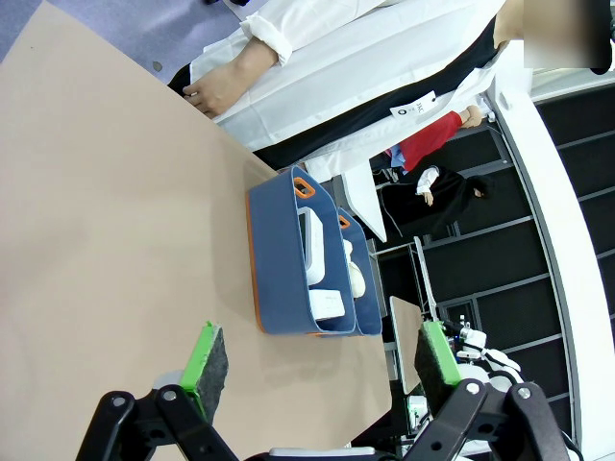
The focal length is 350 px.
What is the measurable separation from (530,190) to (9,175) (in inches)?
209.82

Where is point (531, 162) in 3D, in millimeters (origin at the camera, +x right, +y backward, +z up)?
(3212, -4198, 1043)

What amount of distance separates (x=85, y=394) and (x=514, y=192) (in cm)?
538.0

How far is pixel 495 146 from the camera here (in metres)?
4.70

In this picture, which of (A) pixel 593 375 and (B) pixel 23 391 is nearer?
(B) pixel 23 391

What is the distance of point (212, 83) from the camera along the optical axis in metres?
0.56

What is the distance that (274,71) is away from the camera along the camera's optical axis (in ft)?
1.93

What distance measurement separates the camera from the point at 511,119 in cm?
440.6

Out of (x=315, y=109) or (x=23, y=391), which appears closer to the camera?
(x=23, y=391)

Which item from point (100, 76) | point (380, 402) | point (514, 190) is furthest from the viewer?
point (514, 190)

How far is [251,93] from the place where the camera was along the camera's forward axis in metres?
0.61

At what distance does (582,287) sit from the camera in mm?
3622

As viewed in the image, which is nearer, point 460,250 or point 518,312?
point 518,312

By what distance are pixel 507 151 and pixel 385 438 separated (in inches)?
178.44

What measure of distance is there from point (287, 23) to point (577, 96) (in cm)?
577.6

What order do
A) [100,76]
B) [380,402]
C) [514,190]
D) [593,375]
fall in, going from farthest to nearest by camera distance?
[514,190] > [593,375] > [380,402] > [100,76]

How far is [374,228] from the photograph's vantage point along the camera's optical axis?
1596 mm

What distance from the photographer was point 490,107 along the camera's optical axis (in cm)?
466.0

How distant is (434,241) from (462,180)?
220.5 cm

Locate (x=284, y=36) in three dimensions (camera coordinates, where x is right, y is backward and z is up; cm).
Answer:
(-3.9, -53.7, 34.7)

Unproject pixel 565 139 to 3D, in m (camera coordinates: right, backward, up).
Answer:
(3.816, -4.015, 1.419)

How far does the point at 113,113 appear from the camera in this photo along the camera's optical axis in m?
0.35

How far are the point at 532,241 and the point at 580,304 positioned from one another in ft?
3.82
